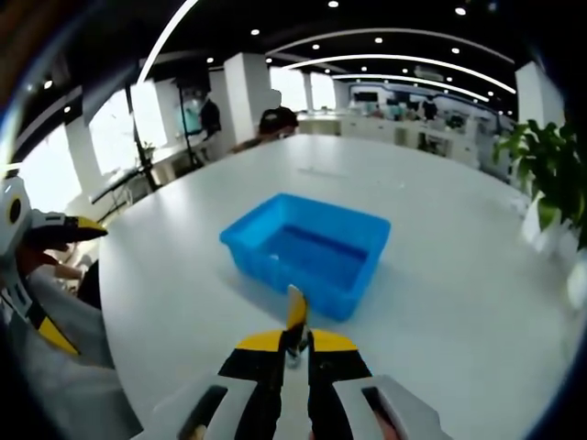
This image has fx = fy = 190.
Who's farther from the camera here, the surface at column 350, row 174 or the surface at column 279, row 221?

The surface at column 350, row 174.

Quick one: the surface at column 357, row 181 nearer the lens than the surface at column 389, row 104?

Yes.

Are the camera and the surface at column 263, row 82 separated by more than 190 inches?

No.

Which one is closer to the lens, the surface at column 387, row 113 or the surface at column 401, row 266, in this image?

The surface at column 401, row 266.

